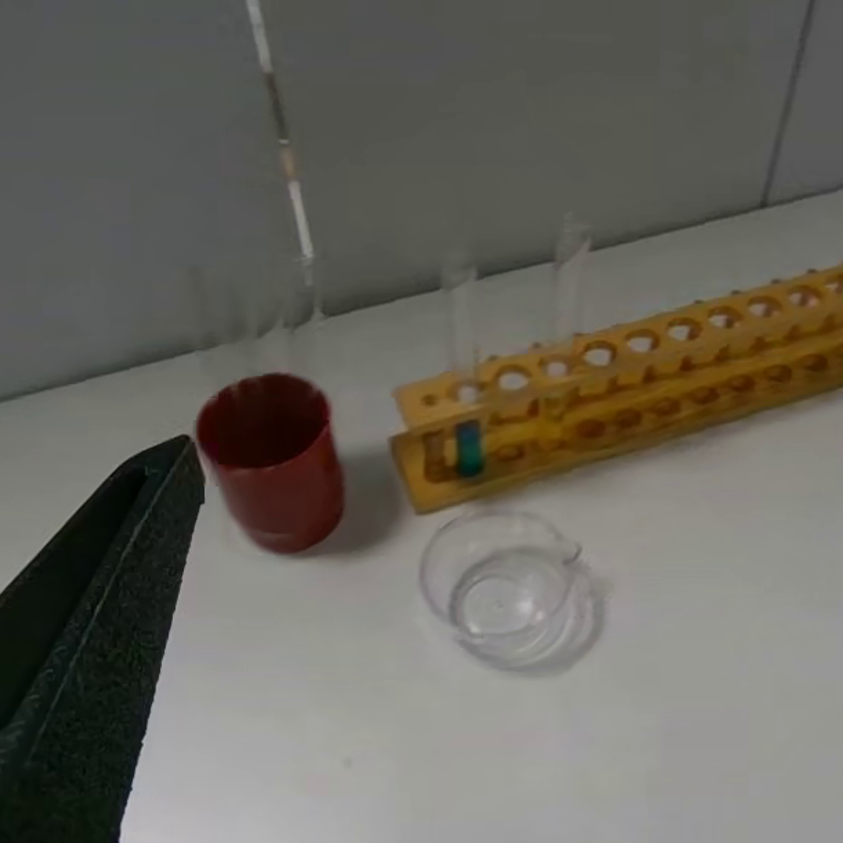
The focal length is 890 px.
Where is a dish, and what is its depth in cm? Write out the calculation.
Position in the image: (507, 586)
Edge pixels: (443, 624), (580, 551)
Size in pixels = √((580 − 443)² + (624 − 551)²) = 155 px
Actual size ≈ 9.6 cm
Depth = focal length × actual size / size in pixels = 890 × 9.6 / 155 = 55.1 cm
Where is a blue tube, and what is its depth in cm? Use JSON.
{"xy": [467, 445], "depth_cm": 57.5}
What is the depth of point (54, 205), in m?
0.59
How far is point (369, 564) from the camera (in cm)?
56.1
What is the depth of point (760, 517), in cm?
56.6
